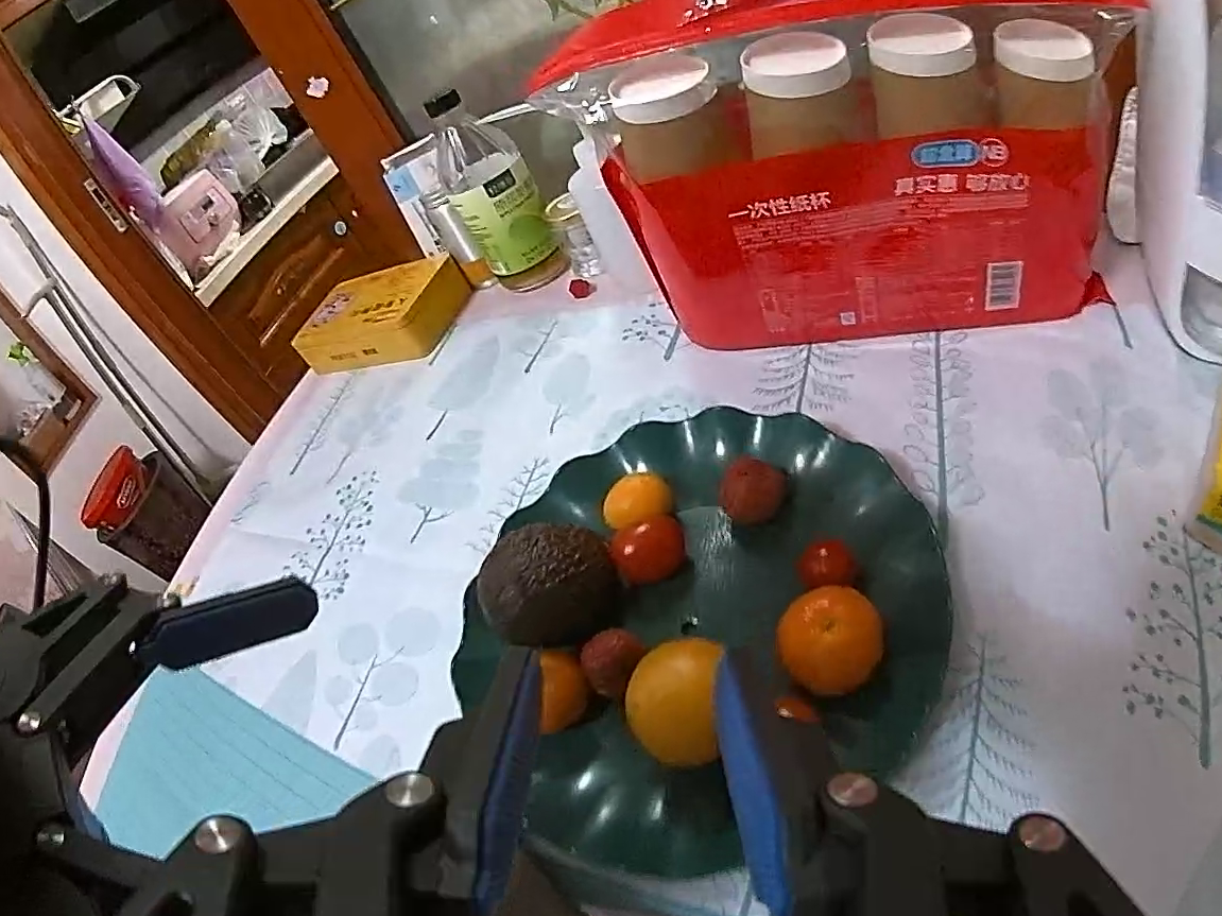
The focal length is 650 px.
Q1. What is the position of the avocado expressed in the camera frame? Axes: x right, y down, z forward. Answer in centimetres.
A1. (-3.7, 3.9, 29.0)

